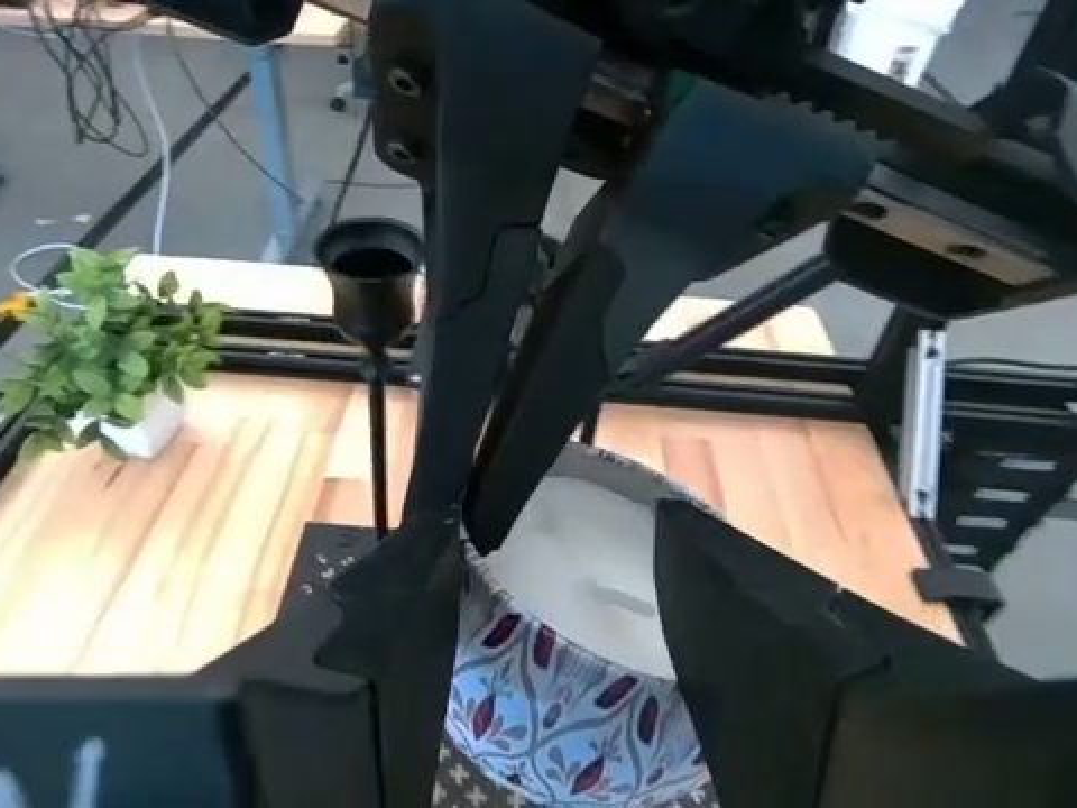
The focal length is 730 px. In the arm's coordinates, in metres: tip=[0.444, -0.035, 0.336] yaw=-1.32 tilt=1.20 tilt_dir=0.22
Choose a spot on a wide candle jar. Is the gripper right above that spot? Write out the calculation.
Wide candle jar: at (559, 674)
Going straight down, the gripper lands at: (552, 592)
Offset right in the picture ≈ 0.000 m
Offset up in the picture ≈ -0.016 m
Picture right, in the arm's axes = (cos(yaw), sin(yaw)) = (cos(-1.32), sin(-1.32)) = (0.248, -0.969)
Picture up, in the arm's axes = (-sin(yaw), cos(yaw)) = (0.969, 0.248)
Move = offset right * picture right + offset up * picture up = 0.000 * (0.248, -0.969) + (-0.016) * (0.969, 0.248) = (-0.016, -0.004) m
Goal = tip + move = (0.444, -0.035) + (-0.016, -0.004) = (0.428, -0.039) m
Distance to move = sqrt((-0.016)^2 + (-0.004)^2) = 0.016 m
Lined up (within 0.02 m)? 0.016 < 0.02, so yes
